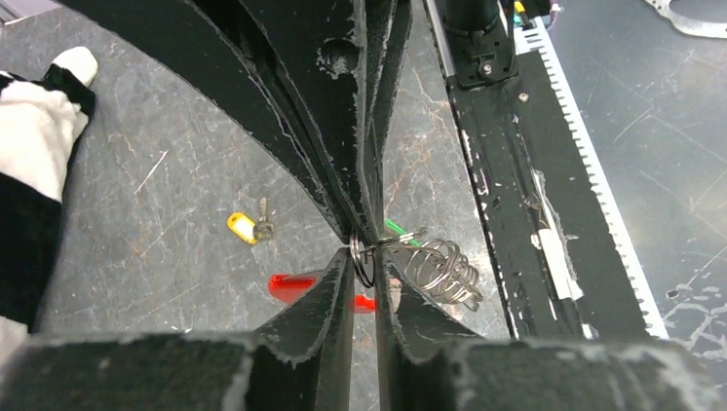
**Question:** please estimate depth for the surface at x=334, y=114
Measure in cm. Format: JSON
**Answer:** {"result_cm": 9.4}

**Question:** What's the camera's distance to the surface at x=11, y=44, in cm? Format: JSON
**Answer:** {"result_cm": 71.0}

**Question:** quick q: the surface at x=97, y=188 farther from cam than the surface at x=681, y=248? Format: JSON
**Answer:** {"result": true}

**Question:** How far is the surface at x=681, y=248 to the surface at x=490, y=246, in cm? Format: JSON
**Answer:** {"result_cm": 17.2}

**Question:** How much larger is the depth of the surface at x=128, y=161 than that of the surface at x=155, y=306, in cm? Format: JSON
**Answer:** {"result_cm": 8.6}

